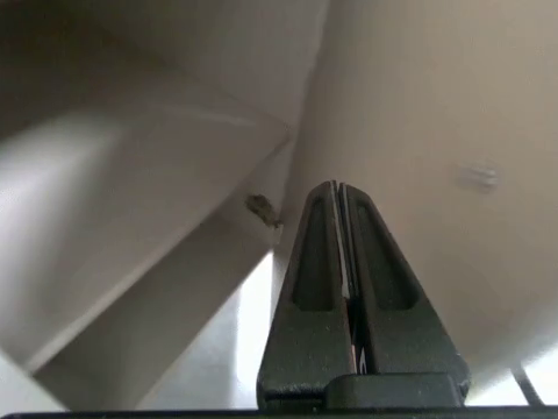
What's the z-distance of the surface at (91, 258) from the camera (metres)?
0.344 metres.
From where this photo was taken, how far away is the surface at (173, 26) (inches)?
Roughly 19.1 inches from the viewpoint.
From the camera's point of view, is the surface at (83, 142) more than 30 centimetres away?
Yes
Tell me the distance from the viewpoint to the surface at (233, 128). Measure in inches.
Maybe 19.1 inches.
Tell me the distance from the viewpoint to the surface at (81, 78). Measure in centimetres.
49.8 centimetres from the camera.
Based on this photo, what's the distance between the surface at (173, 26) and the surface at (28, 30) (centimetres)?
It comes to 22.6 centimetres.
